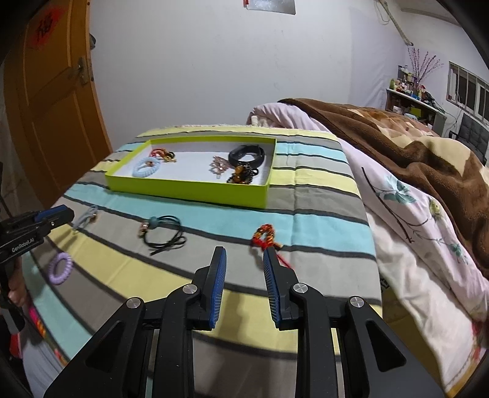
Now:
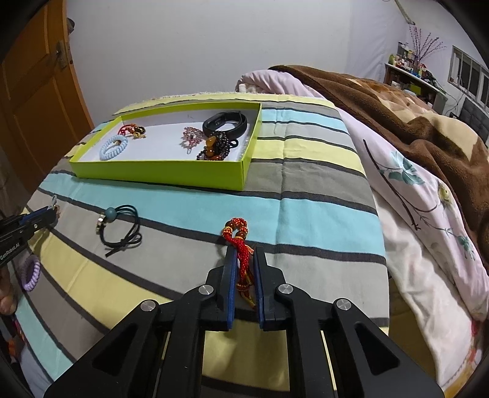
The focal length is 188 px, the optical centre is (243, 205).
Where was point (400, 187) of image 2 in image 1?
[394, 206]
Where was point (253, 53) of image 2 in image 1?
[263, 84]
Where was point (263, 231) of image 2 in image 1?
[282, 236]
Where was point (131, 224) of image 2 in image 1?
[174, 231]
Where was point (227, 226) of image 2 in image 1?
[257, 232]
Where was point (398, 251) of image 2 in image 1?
[394, 262]
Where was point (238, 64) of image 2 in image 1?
[249, 95]
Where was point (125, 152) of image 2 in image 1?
[158, 172]
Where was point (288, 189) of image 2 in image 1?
[299, 207]
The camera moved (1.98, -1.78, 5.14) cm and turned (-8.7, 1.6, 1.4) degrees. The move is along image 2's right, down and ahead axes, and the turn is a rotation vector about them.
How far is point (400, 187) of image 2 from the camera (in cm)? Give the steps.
Same point in image 1: (394, 206)
Lens distortion: too large to triangulate
Depth ≈ 24.7 cm
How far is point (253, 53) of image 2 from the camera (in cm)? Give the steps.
Same point in image 1: (263, 84)
Lens distortion: too large to triangulate
Depth ≈ 100.2 cm
